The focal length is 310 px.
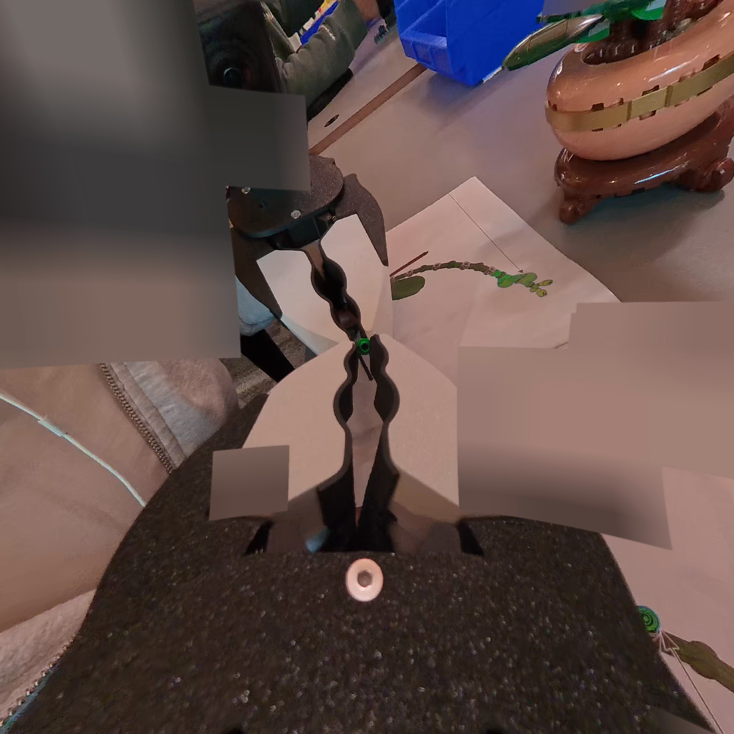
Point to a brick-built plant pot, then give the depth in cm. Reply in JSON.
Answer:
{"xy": [635, 119], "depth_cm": 14.0}

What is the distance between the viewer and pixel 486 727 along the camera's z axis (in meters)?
0.037

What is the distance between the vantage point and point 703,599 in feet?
0.316

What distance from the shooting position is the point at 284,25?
2.181 ft

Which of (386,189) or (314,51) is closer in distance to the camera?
(386,189)

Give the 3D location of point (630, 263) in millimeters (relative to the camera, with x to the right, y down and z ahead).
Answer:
(140, -55, 164)

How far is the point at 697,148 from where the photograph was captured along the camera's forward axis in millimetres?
150

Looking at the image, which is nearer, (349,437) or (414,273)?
(349,437)

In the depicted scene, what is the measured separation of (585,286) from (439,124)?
33.2 centimetres

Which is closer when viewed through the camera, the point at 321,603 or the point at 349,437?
the point at 321,603

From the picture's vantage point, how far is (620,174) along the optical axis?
0.545 ft

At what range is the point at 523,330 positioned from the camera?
0.577ft

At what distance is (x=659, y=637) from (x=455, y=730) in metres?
0.110

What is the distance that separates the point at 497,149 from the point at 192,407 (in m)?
0.341

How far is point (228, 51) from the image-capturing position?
0.124 metres

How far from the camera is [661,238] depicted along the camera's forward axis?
0.162 m

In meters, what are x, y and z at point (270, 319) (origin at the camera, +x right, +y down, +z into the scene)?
(-0.095, -0.047, 0.302)

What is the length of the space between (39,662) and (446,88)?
2.087 feet
